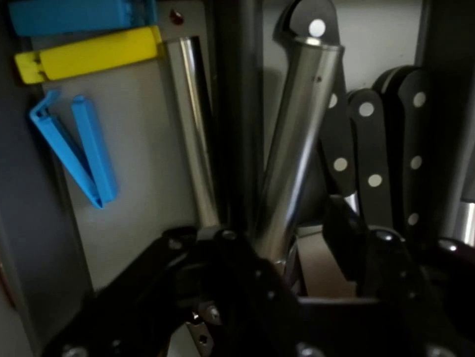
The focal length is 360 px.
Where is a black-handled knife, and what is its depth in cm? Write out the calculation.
Location: (366, 114)
Edge pixels: (356, 161), (387, 157)
Size in the image = sqrt((387 - 356)^2 + (161 - 157)^2) = 31 px
True size: about 1.7 cm
Distance from the camera = focal length * true size / size in the image = 360 * 1.7 / 31 = 19.7 cm
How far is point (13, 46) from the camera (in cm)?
15.8
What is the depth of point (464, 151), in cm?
17.6
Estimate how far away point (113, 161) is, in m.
0.195
